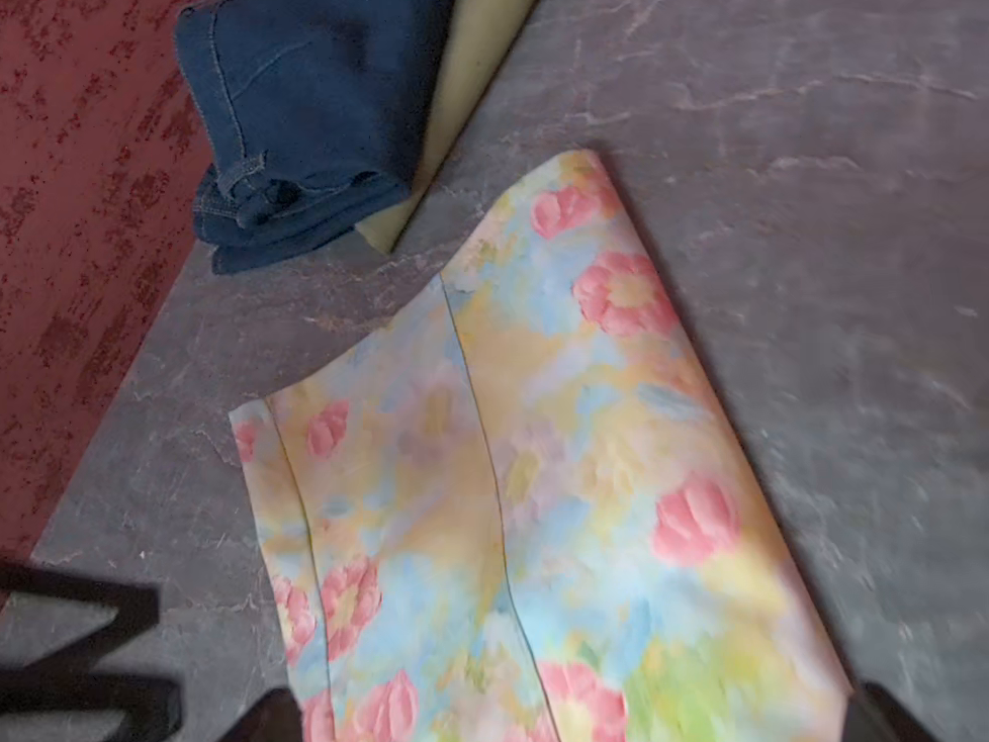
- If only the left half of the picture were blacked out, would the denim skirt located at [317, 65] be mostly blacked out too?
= yes
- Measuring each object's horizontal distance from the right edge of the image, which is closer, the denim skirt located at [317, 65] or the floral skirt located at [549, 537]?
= the floral skirt
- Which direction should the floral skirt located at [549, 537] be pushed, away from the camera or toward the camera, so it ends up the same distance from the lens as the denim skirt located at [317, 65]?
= away from the camera
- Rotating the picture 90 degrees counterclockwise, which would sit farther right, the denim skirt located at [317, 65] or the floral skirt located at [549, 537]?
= the floral skirt
